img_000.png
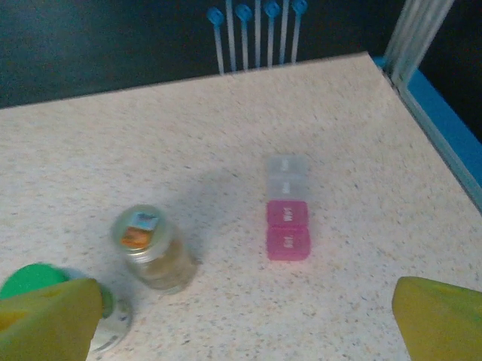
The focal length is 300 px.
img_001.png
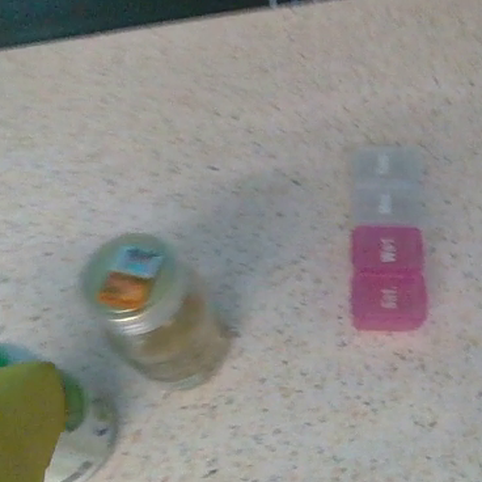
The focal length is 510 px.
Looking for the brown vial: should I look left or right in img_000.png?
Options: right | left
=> left
